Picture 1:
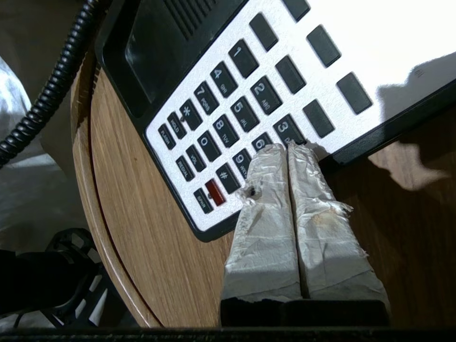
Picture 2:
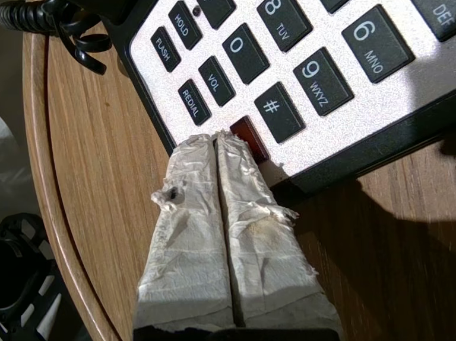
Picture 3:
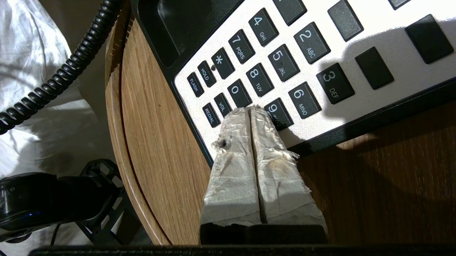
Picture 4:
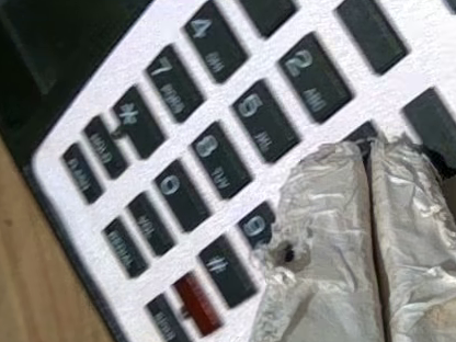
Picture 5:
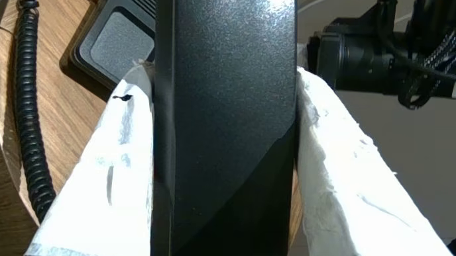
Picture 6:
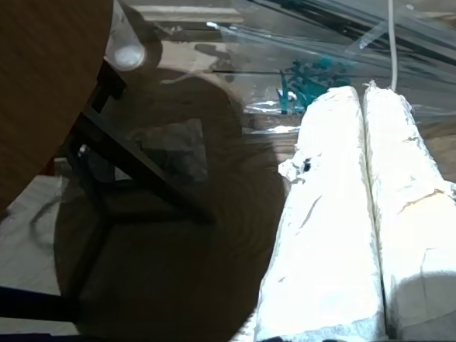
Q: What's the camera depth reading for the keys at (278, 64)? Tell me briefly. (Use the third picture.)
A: Somewhere near 10.7 centimeters.
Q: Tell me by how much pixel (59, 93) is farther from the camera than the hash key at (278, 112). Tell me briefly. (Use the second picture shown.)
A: Roughly 11.8 centimeters.
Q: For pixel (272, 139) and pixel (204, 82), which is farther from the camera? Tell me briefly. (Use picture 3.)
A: Probably pixel (204, 82).
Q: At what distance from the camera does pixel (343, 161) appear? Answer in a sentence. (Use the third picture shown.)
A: The depth is 13.9 centimeters.
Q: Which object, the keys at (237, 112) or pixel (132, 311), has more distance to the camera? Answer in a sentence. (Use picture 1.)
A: Pixel (132, 311) is deeper.
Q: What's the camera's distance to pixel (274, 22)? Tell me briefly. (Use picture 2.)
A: 10.4 centimeters or so.
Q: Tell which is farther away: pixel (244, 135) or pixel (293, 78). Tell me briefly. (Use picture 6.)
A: Looks like pixel (244, 135).
